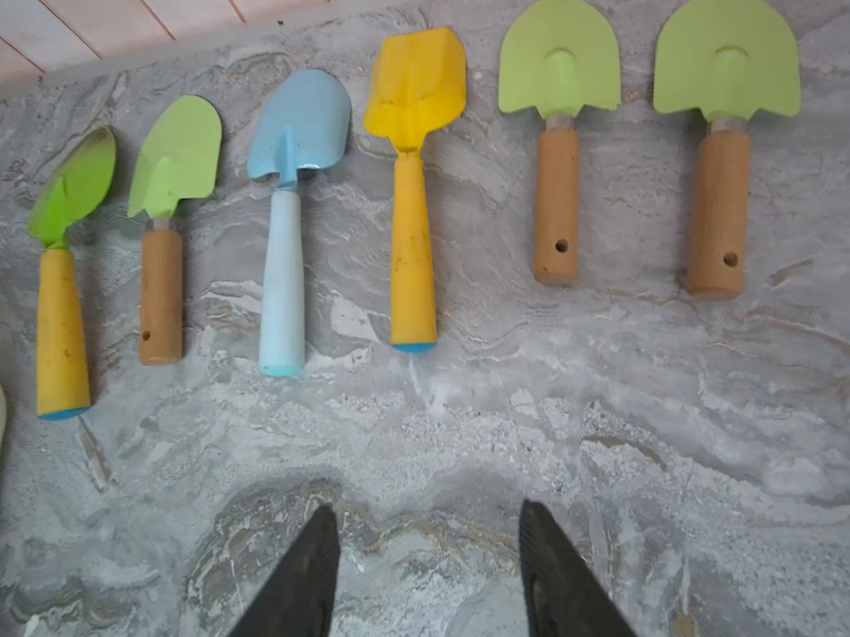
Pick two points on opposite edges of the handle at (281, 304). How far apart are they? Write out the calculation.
True size ≈ 10.4 cm
Edge pixels: (281, 189), (281, 375)
Size in pixels = 375 − 189 = 186 px
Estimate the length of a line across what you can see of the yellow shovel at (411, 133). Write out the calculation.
True size ≈ 17.3 cm
Edge pixels: (391, 302), (424, 31)
Size in pixels = √((424 − 391)² + (302 − 31)²) = 273 px
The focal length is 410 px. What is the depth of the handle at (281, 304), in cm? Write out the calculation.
Distance = focal length × true size / size in pixels = 410 × 10.4 / 186 = 22.9 cm
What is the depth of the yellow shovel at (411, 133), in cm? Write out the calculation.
Distance = focal length × true size / size in pixels = 410 × 17.3 / 273 = 26.0 cm
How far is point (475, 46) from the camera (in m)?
0.281
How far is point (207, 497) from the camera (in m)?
0.244
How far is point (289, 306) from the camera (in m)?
0.240
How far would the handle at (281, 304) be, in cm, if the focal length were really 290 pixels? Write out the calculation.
Distance = focal length × true size / size in pixels = 290 × 10.4 / 186 = 16.2 cm
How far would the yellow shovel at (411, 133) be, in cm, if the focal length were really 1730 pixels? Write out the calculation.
Distance = focal length × true size / size in pixels = 1730 × 17.3 / 273 = 109.6 cm
